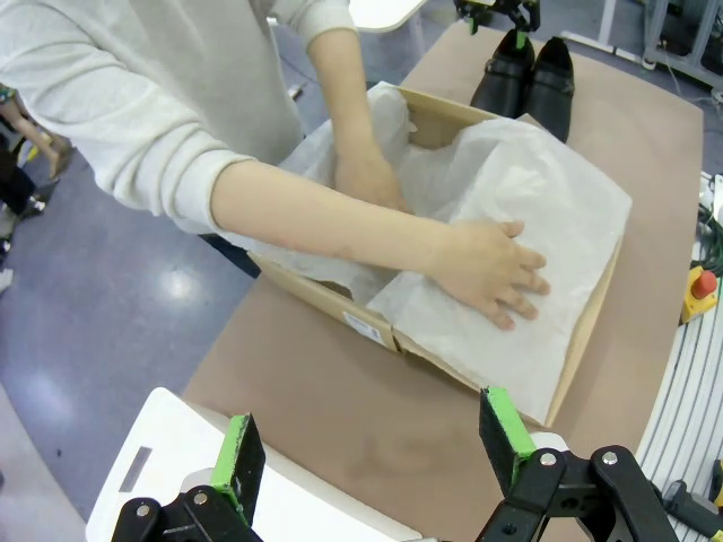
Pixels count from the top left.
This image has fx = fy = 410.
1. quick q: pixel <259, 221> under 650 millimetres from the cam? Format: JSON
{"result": true}
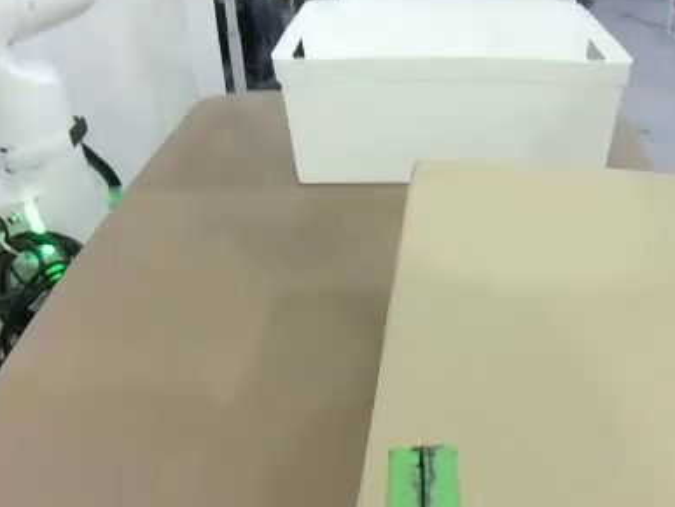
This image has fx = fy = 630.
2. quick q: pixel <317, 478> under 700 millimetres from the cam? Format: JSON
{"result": true}
